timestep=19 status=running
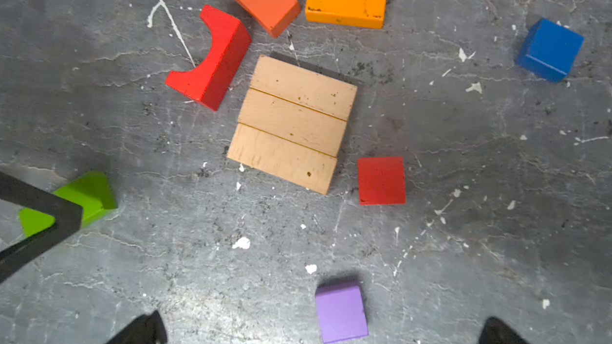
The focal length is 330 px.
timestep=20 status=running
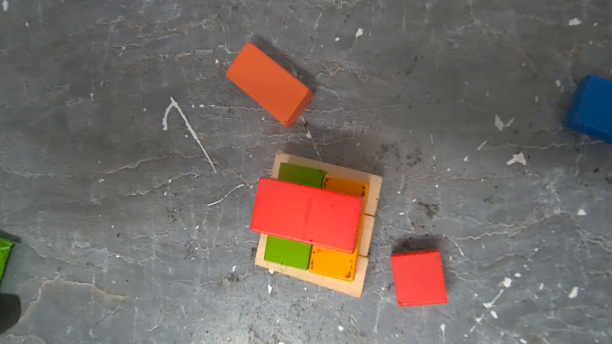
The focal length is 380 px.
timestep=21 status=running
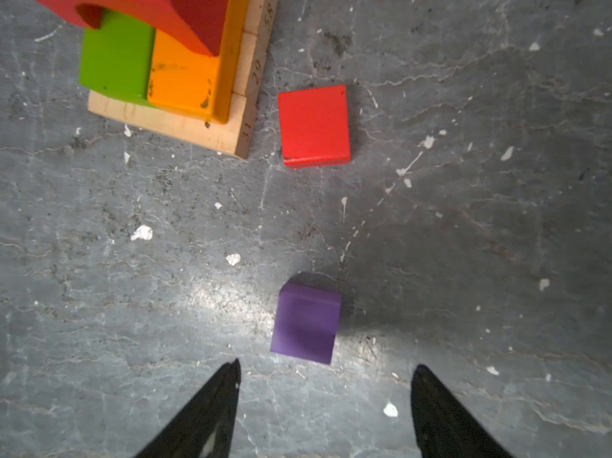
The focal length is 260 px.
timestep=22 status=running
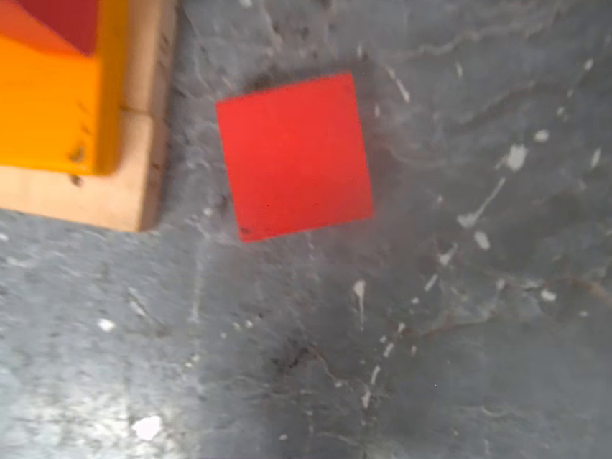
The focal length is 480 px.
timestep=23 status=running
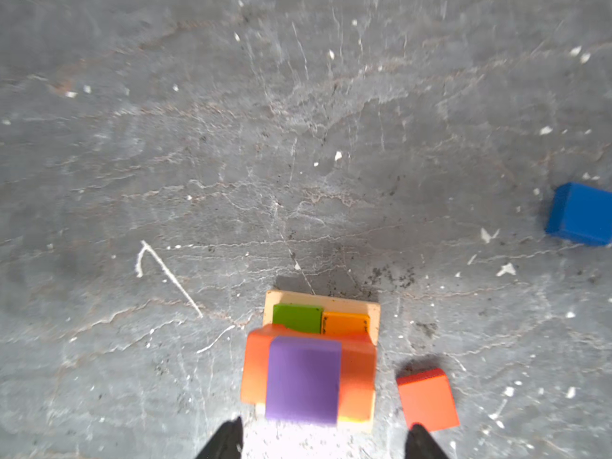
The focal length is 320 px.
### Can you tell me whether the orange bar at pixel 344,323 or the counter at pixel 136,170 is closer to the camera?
the orange bar

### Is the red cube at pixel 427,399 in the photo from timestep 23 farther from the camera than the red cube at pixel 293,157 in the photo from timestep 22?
yes

